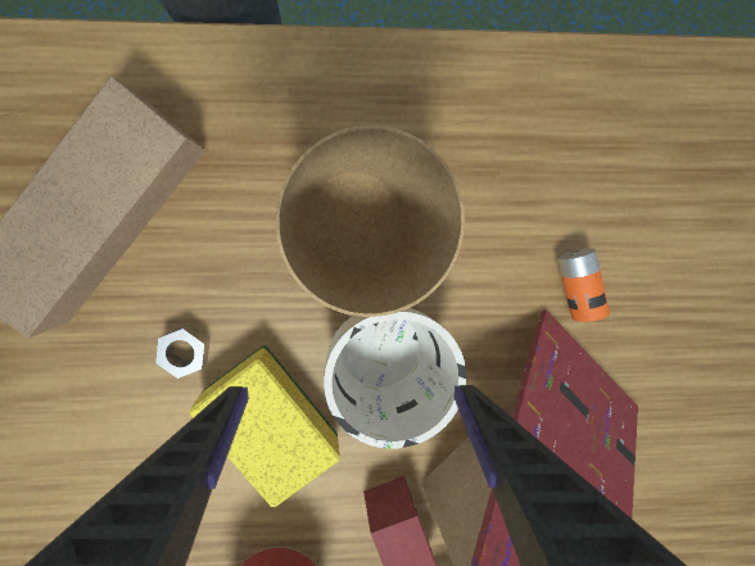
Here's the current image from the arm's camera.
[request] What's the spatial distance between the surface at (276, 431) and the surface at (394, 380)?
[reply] ~3.8 inches
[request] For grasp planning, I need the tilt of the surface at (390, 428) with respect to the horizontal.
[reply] ~87 degrees
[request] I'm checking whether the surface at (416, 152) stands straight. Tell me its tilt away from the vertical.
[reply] ~1 degree
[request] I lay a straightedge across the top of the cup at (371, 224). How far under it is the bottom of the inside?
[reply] ~4.1 inches
